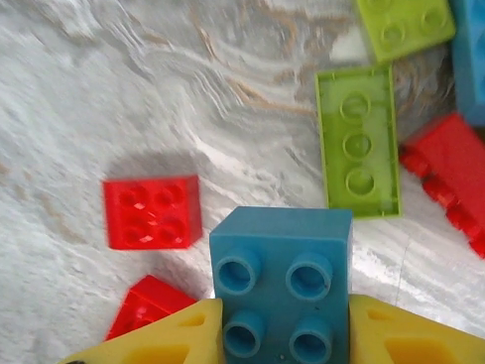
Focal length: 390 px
Input: If a crop mistakenly cut the lime green lego at pixel (x=354, y=97) out of the photo, which half was removed, right or left?
Output: Right
Input: If an ultrasonic sensor beside the lens pinged both, which echo would return first: the lime green lego at pixel (x=354, y=97) or the blue brick at pixel (x=279, y=260)?
Output: The blue brick
Input: Tapping the lime green lego at pixel (x=354, y=97) on its left side as the camera sees it: will that move the lime green lego at pixel (x=354, y=97) away from the blue brick at pixel (x=279, y=260)?
Output: Yes
Input: If the photo is revealed on screen with an upward wipe, which of the blue brick at pixel (x=279, y=260) or the lime green lego at pixel (x=354, y=97) shows up first?
Output: The blue brick
